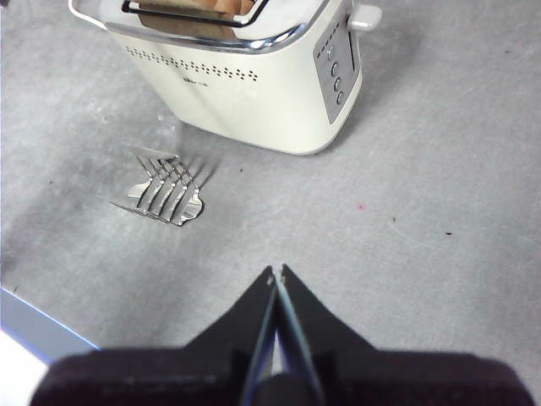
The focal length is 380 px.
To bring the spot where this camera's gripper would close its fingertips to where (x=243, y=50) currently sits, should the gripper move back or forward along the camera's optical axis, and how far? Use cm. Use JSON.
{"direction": "forward", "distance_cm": 19.4}

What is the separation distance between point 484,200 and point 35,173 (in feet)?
2.018

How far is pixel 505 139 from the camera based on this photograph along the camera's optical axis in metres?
0.405

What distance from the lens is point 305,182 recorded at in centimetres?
45.0

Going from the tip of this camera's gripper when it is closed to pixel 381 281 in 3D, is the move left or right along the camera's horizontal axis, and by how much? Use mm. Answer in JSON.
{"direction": "right", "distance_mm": 102}

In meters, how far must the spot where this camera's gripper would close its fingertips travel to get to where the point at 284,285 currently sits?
0.013

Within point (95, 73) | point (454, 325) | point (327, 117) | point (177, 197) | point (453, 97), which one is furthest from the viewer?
point (95, 73)

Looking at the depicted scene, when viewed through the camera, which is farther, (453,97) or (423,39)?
(423,39)

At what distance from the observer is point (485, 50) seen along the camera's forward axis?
1.512ft

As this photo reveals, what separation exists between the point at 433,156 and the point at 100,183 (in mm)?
438

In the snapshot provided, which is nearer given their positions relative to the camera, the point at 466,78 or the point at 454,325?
the point at 454,325

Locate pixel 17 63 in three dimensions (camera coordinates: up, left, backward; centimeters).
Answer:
(26.9, 50.7, -74.3)

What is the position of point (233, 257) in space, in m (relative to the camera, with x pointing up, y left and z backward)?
(-0.064, 0.050, -0.433)

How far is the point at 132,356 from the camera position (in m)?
0.057

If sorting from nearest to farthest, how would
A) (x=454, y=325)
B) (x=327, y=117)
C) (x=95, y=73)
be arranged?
(x=454, y=325) < (x=327, y=117) < (x=95, y=73)

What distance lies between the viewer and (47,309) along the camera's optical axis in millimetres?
470

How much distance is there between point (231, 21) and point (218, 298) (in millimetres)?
275

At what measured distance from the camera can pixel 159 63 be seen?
400mm

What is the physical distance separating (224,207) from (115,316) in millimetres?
176

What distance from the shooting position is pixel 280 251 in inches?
16.55

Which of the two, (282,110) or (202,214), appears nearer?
(282,110)

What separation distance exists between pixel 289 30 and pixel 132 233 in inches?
12.56

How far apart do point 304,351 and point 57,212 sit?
0.554 metres

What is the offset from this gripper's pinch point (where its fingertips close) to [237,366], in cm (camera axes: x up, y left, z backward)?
(0.2, 0.8, 6.0)

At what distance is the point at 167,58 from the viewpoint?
1.250 feet

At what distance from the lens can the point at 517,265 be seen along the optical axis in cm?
34.9

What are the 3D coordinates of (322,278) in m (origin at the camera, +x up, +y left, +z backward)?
(-0.080, -0.047, -0.394)
